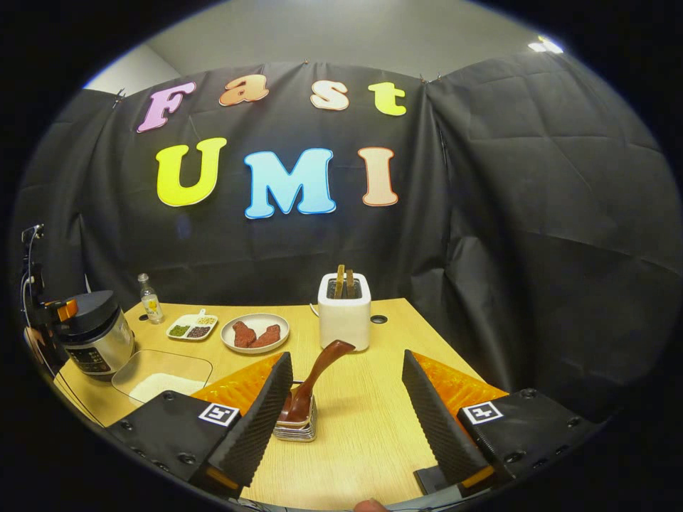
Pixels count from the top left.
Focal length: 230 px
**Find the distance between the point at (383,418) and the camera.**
30.3 cm.

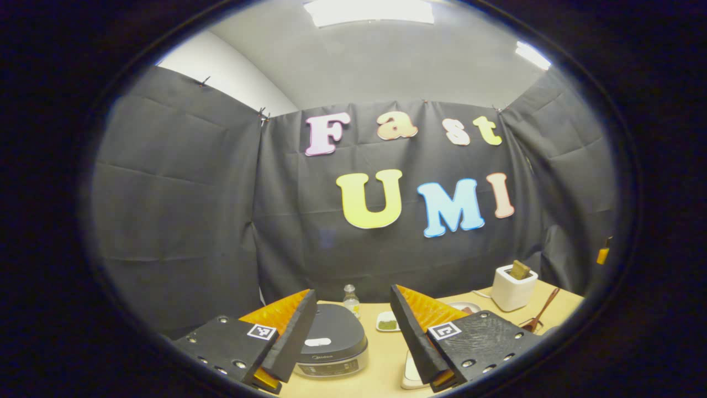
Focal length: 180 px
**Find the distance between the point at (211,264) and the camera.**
60.0 cm.

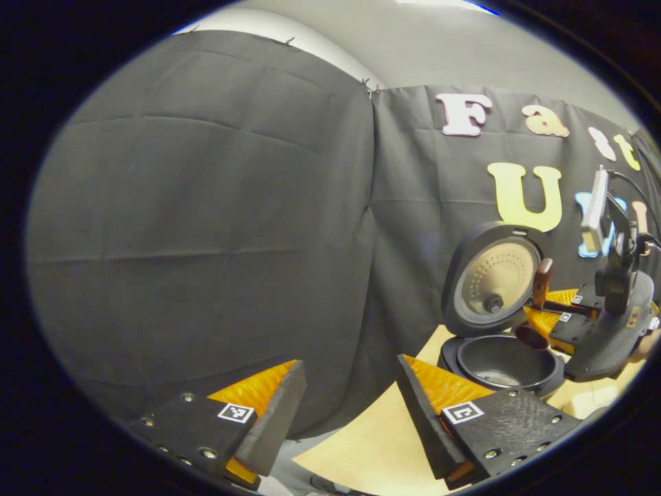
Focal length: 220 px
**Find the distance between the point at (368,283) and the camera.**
98.0 cm.

